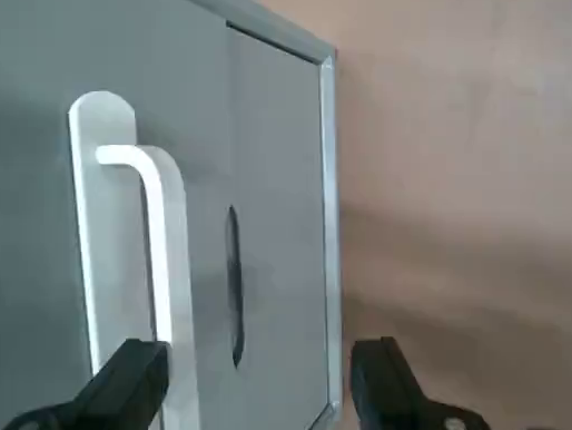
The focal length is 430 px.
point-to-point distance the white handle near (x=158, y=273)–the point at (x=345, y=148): 264 millimeters
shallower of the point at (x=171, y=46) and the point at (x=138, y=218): The point at (x=138, y=218)
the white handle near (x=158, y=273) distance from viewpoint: 154 millimeters
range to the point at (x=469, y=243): 347 millimeters
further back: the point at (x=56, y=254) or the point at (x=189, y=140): The point at (x=189, y=140)
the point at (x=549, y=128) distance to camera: 312 millimeters
